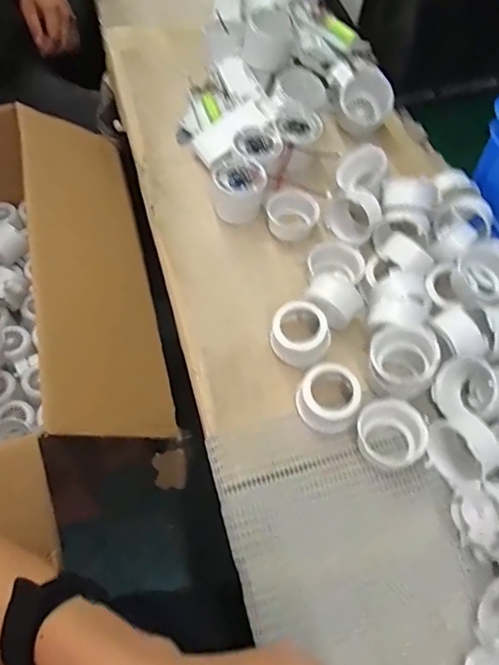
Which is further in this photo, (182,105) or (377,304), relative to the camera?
(182,105)

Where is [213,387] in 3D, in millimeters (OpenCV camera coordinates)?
(-32, 48, 452)

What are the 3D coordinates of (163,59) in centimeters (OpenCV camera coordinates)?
(-11.2, -35.7, 67.6)

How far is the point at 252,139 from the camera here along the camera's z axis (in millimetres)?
555

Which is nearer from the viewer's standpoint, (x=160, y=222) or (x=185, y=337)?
(x=185, y=337)

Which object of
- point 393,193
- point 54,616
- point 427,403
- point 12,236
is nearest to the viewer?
point 54,616

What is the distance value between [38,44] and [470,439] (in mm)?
934

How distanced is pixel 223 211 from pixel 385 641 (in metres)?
0.414

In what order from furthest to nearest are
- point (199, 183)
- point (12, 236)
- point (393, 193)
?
point (12, 236)
point (199, 183)
point (393, 193)

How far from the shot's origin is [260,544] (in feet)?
1.257

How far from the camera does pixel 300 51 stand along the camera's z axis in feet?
2.018

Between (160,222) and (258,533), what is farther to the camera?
(160,222)

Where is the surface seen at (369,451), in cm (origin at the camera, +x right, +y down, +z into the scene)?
(9.3, 9.2, 40.1)

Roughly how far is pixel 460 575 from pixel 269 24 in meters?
0.601

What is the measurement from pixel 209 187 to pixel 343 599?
0.427 m

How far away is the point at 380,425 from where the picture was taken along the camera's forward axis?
1.432 feet

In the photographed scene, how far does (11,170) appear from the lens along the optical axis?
0.879 meters

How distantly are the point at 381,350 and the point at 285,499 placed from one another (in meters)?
0.151

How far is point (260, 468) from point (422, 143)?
445 mm

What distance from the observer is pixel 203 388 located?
0.450m

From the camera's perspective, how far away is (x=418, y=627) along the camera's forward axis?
1.193ft

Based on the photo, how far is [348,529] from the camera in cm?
39.0

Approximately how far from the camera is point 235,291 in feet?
1.661
